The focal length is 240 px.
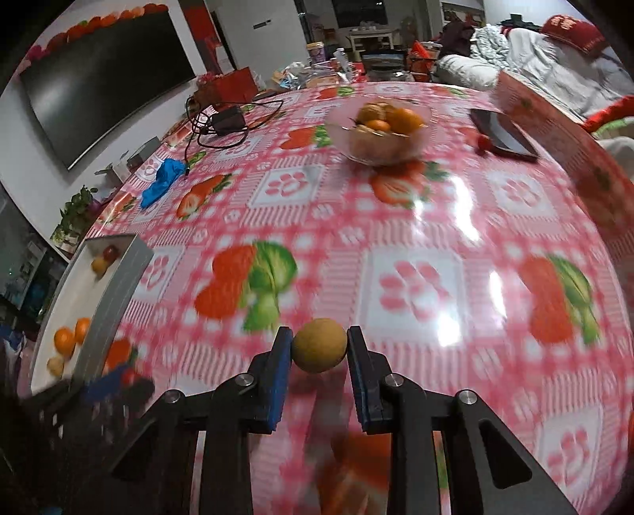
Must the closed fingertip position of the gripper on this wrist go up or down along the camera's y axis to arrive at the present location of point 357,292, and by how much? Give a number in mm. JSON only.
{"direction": "up", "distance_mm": 22}

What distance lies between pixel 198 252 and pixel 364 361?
0.20m

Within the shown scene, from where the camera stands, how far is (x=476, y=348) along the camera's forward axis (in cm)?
12.0

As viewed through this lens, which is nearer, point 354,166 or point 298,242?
point 298,242

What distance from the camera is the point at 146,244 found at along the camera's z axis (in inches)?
9.04

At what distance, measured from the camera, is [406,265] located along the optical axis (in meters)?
0.16

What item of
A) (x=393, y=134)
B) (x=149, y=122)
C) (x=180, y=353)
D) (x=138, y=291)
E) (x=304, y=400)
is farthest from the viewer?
(x=149, y=122)

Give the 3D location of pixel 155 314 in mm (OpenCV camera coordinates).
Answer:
(-153, 41, 189)

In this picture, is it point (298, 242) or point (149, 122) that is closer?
point (298, 242)

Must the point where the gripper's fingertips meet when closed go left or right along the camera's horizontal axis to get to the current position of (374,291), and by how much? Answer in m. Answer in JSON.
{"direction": "right", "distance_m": 0.035}

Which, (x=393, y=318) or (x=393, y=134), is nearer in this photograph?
(x=393, y=318)

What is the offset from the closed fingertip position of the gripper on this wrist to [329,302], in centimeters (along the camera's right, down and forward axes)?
(0.5, -1.5, 3.1)

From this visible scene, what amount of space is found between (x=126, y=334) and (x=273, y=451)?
0.19 m

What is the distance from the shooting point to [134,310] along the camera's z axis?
7.86 inches

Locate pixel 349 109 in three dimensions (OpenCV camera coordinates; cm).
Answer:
(3.7, -20.1, 25.5)

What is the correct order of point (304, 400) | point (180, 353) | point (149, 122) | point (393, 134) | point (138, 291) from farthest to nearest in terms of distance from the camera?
point (149, 122), point (138, 291), point (393, 134), point (180, 353), point (304, 400)

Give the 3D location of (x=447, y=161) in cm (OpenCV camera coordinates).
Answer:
(14.2, -12.2, 22.5)

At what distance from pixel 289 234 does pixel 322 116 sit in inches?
11.24

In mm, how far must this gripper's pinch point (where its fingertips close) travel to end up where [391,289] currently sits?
59

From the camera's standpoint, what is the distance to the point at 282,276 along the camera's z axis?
18.1cm

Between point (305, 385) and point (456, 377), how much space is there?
0.289 ft

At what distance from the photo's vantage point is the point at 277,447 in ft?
0.37

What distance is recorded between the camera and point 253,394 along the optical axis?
70 millimetres

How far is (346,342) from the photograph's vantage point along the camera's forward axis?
0.11m

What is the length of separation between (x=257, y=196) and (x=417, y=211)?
164mm

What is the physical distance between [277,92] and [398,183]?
0.77 meters

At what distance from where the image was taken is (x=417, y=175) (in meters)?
0.22
